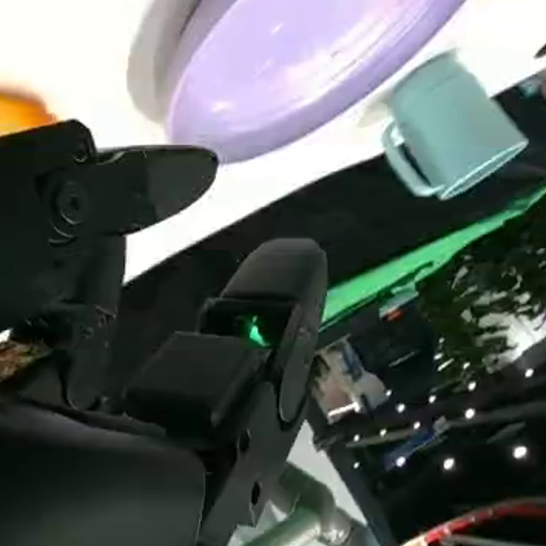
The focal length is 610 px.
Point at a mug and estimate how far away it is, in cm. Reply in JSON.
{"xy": [458, 136], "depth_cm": 46.7}
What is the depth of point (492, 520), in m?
3.88
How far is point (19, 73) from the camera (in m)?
0.23
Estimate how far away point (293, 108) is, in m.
0.38
